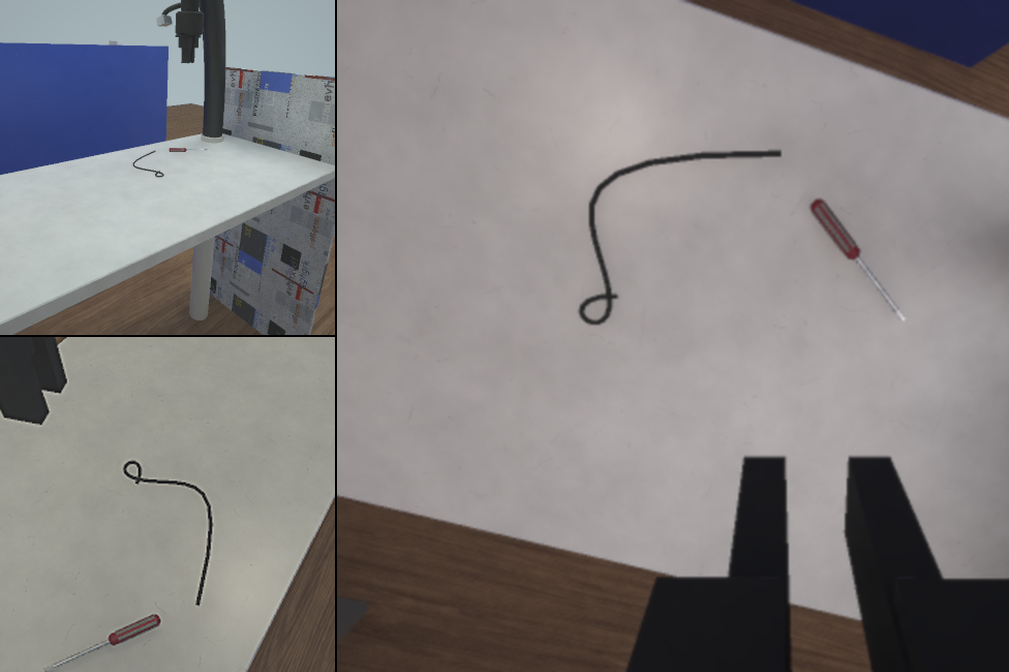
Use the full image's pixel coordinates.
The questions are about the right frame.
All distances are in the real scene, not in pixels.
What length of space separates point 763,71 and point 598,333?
268mm

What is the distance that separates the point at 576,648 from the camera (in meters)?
1.845

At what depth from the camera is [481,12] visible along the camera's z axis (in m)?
0.382

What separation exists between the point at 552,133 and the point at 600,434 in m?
0.280

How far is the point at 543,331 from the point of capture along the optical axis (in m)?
0.454

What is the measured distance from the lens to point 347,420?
52.8cm

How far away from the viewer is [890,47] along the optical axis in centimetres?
102.2

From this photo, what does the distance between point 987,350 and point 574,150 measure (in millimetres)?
412

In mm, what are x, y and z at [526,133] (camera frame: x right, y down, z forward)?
(-114, -168, 402)

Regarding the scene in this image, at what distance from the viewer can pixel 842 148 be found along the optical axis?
34.7cm

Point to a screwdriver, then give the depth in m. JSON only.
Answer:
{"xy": [847, 247], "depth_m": 0.356}

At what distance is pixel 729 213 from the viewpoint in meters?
0.383

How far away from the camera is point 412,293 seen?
0.469m

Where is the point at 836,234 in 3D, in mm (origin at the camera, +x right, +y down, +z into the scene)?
(140, -87, 355)
